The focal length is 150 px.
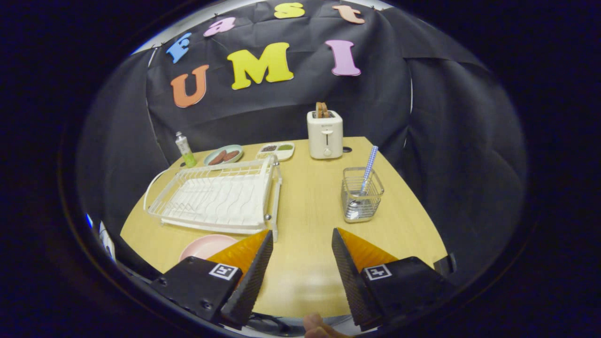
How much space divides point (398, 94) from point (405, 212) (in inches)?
30.60

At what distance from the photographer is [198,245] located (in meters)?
0.233

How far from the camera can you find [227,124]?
74.3cm

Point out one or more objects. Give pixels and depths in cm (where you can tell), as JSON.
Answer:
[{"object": "wire basket", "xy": [360, 194]}, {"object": "toaster", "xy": [325, 132], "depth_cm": 48.4}, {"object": "wooden table", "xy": [310, 207], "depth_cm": 38.1}, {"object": "small bottle", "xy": [185, 149], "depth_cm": 54.6}, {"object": "white dish rack", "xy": [216, 196], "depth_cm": 40.9}, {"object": "divided tray", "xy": [276, 149], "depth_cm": 64.8}]

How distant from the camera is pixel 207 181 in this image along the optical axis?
1.573ft

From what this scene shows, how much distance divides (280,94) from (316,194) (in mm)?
607

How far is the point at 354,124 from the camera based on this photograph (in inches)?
30.78

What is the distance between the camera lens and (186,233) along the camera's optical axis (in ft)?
0.913

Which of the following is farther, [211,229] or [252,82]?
[252,82]

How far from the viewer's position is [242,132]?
0.782m

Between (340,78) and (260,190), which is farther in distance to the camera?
(340,78)

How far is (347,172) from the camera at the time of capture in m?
0.477

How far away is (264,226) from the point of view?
255mm

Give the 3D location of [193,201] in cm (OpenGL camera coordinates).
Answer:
(-35.9, -10.4, -38.3)

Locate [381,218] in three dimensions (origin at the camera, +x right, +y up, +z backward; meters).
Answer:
(0.188, -0.127, -0.320)

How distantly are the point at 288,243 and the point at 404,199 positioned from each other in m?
0.339

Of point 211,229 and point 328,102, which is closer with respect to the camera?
point 211,229

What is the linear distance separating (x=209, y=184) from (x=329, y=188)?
16.37 inches
